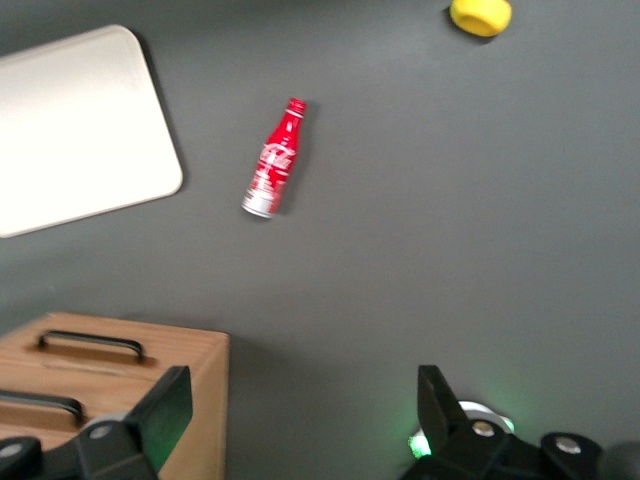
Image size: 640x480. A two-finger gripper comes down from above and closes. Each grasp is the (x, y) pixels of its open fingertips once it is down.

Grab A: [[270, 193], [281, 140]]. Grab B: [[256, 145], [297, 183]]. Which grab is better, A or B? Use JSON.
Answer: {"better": "B", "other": "too_narrow"}

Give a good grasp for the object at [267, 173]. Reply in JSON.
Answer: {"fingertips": [[258, 149], [300, 166]]}

